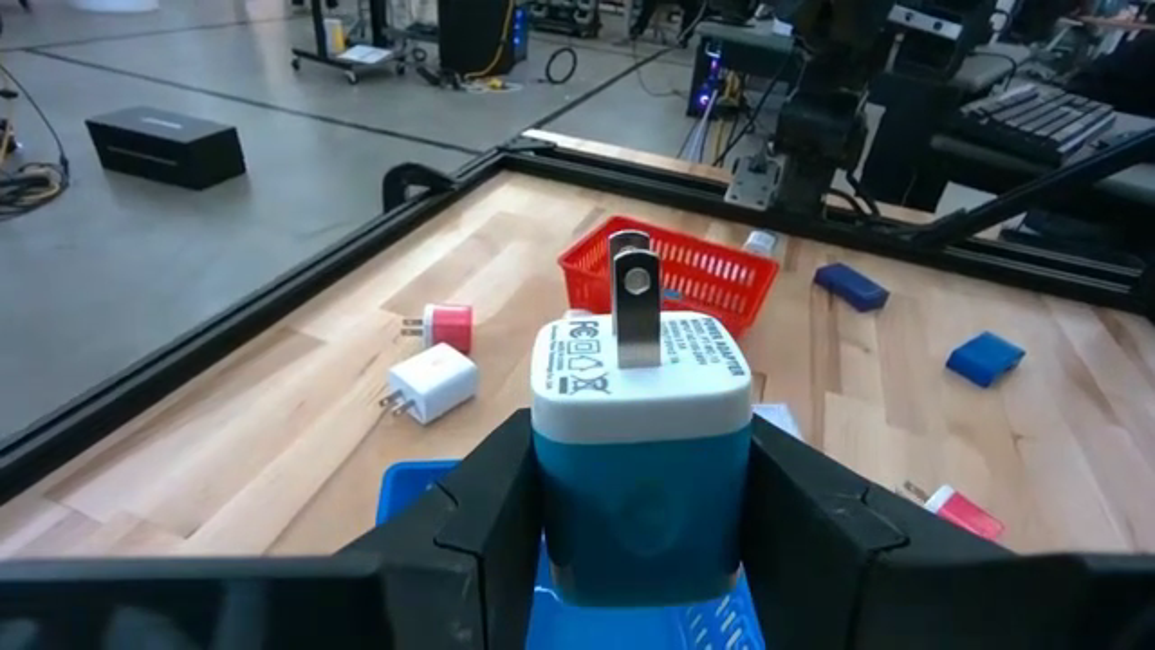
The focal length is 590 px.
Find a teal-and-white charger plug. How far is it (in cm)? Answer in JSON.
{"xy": [639, 376], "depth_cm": 8.5}
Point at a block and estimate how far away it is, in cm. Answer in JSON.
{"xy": [984, 358], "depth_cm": 46.4}
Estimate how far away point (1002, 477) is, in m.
0.380
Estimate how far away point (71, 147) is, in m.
2.642
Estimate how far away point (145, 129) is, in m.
2.424
